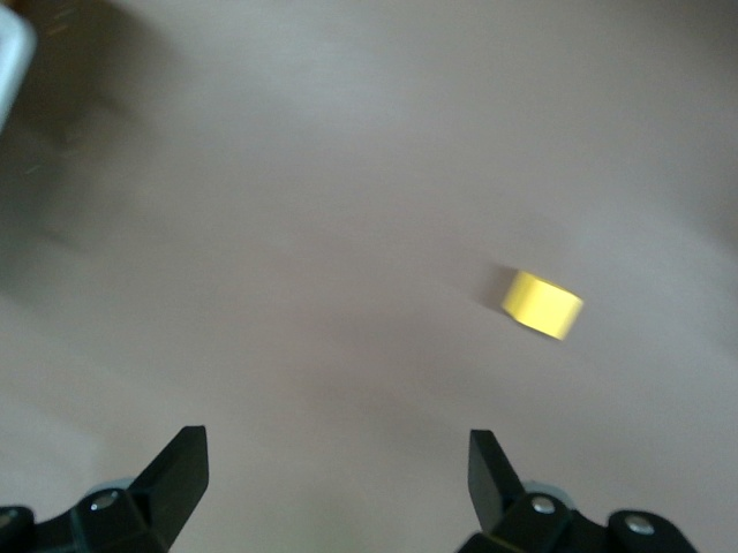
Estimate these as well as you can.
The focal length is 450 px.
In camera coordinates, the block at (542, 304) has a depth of 46.2 cm.
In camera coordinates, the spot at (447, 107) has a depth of 47.0 cm.
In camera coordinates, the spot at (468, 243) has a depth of 49.9 cm.
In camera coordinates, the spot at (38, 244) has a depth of 51.3 cm.
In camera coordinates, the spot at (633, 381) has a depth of 52.8 cm.
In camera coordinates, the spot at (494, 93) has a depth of 46.6 cm.
